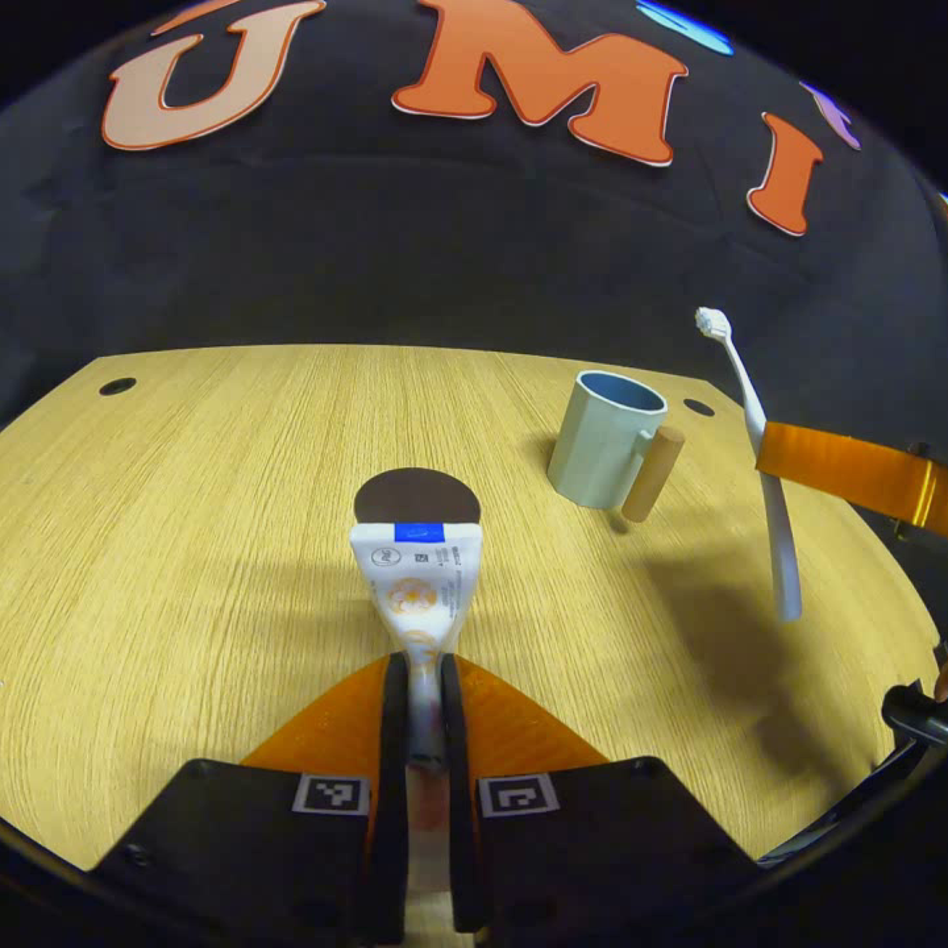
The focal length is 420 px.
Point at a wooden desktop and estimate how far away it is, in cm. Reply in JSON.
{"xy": [103, 581], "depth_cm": 23.4}
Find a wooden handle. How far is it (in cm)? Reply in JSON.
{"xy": [651, 475], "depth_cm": 27.4}
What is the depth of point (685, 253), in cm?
49.1
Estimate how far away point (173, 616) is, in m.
0.224
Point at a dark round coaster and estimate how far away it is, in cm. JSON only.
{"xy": [415, 497], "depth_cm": 34.2}
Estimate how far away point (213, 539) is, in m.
0.285
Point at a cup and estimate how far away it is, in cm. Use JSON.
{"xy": [607, 439], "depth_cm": 29.9}
